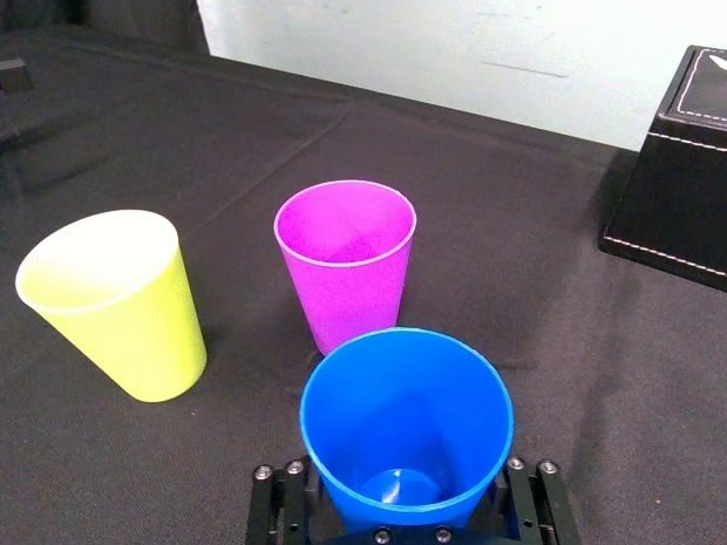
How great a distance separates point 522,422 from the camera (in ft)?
0.728

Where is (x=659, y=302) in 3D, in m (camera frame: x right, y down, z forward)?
(0.179, 0.018, 0.274)

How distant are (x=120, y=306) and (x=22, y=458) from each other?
0.109 meters

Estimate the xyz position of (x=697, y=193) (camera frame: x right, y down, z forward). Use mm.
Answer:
(186, -44, 254)

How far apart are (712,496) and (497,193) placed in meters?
0.235

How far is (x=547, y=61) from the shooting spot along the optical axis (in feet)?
2.092

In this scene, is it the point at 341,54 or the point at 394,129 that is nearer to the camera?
the point at 394,129

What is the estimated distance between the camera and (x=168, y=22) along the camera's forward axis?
792 mm

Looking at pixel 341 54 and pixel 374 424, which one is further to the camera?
pixel 341 54

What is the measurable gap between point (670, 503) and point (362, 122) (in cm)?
38.3

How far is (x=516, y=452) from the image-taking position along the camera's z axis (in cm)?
21.0

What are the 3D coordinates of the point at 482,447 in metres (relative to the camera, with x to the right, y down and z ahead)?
(0.041, 0.060, 0.156)

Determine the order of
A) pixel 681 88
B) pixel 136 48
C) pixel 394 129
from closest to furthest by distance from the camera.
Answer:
pixel 681 88 < pixel 394 129 < pixel 136 48

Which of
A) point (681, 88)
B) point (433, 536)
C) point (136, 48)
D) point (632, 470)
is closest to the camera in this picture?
point (433, 536)

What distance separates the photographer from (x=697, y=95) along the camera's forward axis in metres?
0.256

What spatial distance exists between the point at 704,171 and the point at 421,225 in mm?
169

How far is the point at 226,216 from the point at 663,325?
0.300 meters

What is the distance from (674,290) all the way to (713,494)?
0.129 metres

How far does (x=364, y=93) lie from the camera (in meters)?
0.503

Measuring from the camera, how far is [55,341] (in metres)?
0.270

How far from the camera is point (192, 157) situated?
0.419 metres

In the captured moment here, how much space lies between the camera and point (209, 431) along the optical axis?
22.4 cm
